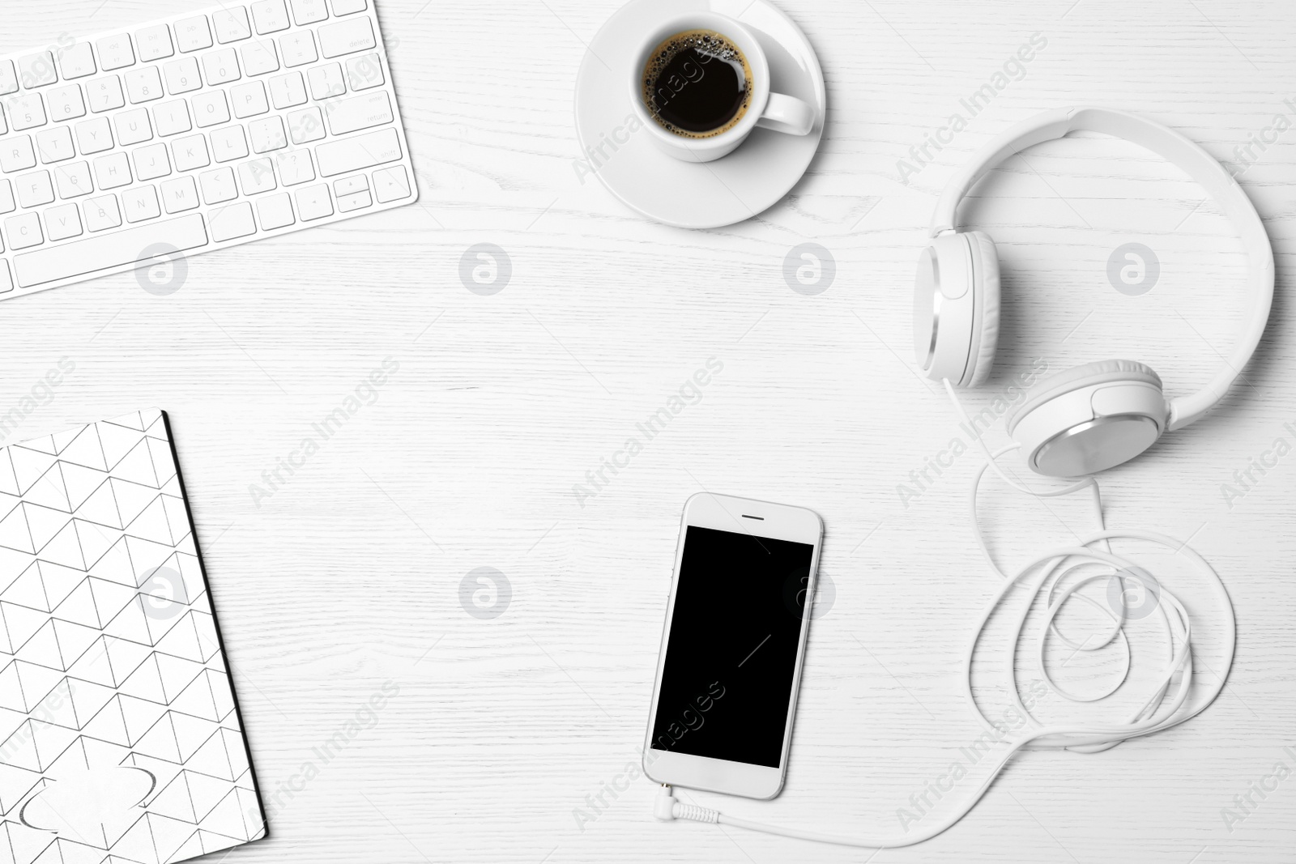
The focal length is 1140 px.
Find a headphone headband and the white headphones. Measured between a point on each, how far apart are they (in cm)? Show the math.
Headphone headband: at (1194, 170), depth ≈ 54.1 cm
White headphones: at (1088, 390), depth ≈ 48.9 cm
Offset in the image plane ≈ 12.8 cm
Depth offset = 54.1 - 48.9 = 5.2 cm
Straight-line distance = sqrt(offset in the image plane^2 + depth offset^2) = sqrt(12.8^2 + 5.2^2) = 13.8 cm
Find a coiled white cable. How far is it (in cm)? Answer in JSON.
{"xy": [1055, 598], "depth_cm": 54.7}
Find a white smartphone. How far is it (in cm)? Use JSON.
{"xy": [734, 647], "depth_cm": 53.9}
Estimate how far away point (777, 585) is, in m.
0.544
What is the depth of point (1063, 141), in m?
0.556
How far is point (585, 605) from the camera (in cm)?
54.5
